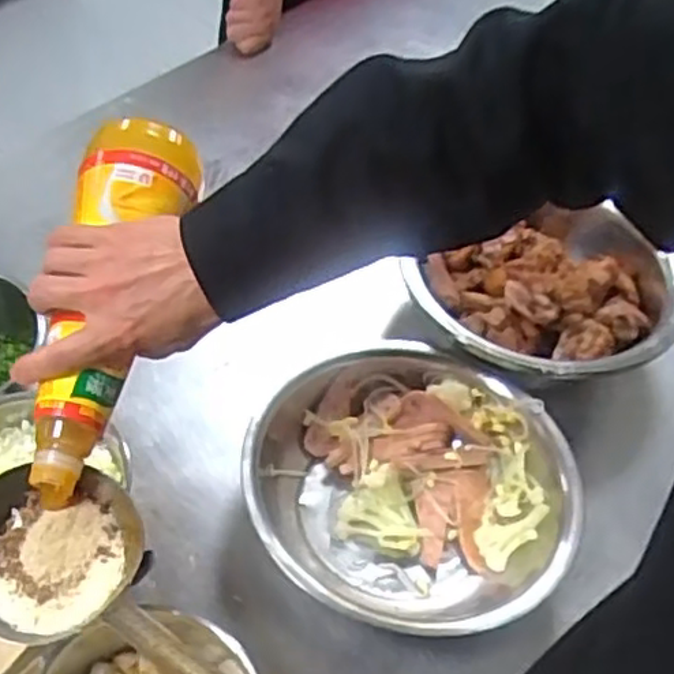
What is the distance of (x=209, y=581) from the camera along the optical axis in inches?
26.43

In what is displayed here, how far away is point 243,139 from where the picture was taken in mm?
1010

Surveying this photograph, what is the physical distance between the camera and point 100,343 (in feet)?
1.58

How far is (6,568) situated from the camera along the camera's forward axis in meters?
0.48

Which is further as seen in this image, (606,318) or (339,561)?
(606,318)

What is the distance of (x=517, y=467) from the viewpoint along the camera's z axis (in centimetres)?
72.3

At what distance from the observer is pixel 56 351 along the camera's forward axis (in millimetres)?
485

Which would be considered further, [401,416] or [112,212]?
[401,416]

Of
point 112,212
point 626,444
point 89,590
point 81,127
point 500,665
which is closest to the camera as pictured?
point 89,590

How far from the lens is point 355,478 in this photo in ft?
2.40

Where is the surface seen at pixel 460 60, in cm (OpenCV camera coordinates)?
(5.9, -14.2, 46.8)

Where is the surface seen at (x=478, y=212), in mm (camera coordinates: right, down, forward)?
(71, -66, 480)

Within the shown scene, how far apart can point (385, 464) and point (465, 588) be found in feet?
0.39

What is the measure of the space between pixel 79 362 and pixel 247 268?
119mm

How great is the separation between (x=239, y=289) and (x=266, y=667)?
1.072 feet

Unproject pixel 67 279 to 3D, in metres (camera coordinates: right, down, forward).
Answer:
(-0.169, -0.037, 0.495)

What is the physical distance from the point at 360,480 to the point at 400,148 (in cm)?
32.9

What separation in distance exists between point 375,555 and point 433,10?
80.0 centimetres

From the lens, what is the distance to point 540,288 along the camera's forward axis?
2.616ft

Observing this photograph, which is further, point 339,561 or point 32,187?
point 32,187

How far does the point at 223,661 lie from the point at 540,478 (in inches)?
11.94

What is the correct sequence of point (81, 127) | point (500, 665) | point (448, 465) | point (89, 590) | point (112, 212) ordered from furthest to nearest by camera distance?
1. point (81, 127)
2. point (448, 465)
3. point (500, 665)
4. point (112, 212)
5. point (89, 590)

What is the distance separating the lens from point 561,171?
0.43 meters
